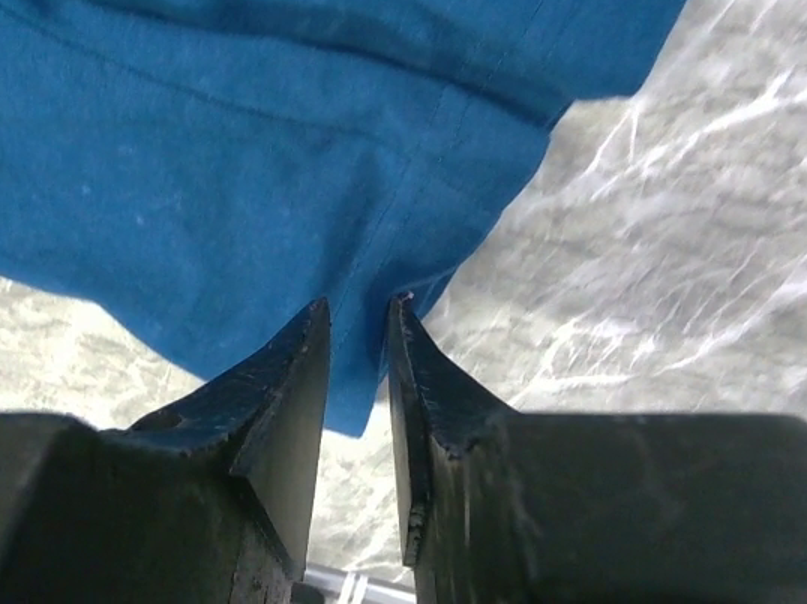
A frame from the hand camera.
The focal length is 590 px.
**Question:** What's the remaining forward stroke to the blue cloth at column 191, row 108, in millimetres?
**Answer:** 43 millimetres

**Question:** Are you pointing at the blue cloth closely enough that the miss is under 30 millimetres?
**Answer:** no

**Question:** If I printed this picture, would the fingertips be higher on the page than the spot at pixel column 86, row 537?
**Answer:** yes

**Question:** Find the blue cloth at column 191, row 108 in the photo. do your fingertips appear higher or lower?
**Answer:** lower

